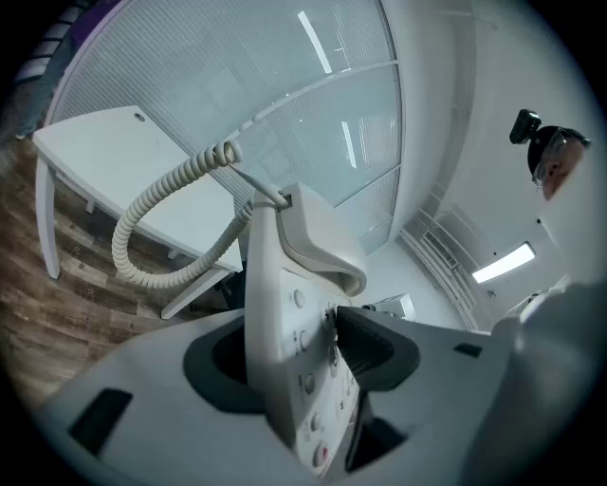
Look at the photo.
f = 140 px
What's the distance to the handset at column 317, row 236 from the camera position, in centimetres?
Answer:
7.9
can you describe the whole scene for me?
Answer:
it's a wide fisheye view of a room with a wood-look floor, a white table and a frosted or ribbed glass partition. a gripper in the foreground has hold of a light-coloured phone with a coiled cord. over on the right there's part of a person's head with some dark gear on it, near a bright ceiling light.
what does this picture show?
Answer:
a gripper is holding a white corded phone in an office-like room.
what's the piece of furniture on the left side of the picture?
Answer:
a white table
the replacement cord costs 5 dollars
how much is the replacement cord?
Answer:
5 dollars
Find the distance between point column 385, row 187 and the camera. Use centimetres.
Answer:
150.5
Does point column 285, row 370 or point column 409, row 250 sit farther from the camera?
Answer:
point column 409, row 250
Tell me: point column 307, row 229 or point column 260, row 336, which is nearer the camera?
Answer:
point column 260, row 336
